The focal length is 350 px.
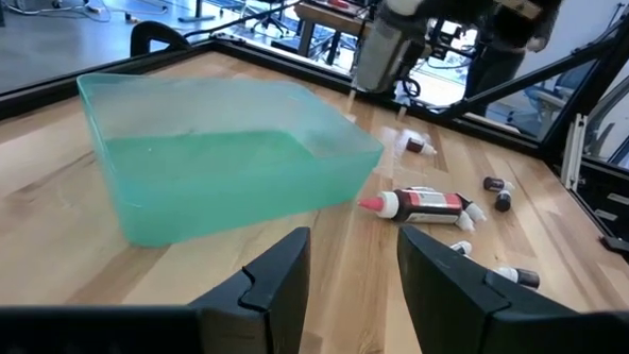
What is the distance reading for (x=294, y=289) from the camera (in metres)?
0.079

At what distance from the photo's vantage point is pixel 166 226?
0.860 ft

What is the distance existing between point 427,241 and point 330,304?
0.625ft

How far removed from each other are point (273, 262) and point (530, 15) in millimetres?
321

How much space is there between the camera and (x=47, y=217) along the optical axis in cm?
26.6

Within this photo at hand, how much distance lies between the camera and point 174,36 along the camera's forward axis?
62.4 cm

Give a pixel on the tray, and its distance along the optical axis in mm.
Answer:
(228, 158), 400 mm

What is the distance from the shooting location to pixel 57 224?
0.263 metres

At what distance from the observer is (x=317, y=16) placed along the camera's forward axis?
1.706 meters

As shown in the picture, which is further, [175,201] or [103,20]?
[103,20]

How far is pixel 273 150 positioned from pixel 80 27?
3611 millimetres

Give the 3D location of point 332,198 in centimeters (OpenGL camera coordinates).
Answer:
(1.9, -2.3, -36.6)

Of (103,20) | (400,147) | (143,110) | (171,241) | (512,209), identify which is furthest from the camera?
(103,20)

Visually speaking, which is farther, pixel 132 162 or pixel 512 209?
pixel 512 209

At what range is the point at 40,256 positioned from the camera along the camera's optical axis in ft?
0.779

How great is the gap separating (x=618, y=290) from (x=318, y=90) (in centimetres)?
55.8

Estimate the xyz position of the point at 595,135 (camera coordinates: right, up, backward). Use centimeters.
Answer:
(167.1, 24.7, -197.9)

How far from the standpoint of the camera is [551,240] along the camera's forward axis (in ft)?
1.406
